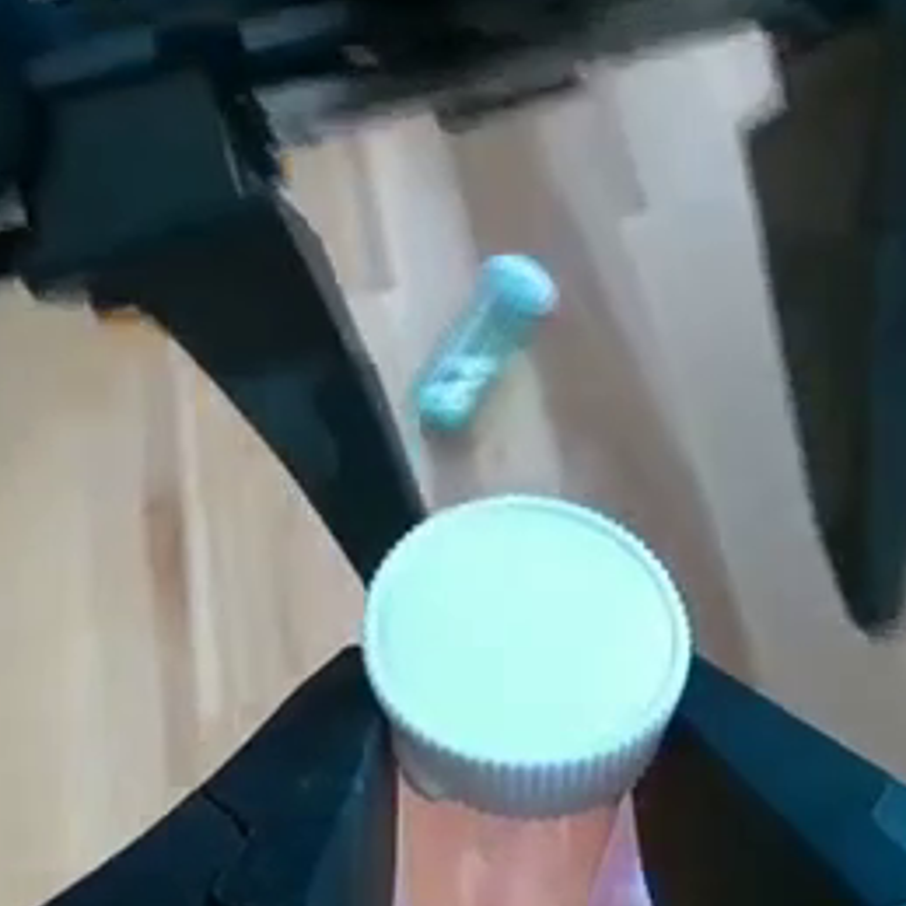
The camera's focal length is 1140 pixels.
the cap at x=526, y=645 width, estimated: 2.4cm
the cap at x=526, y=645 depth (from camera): 8.4cm
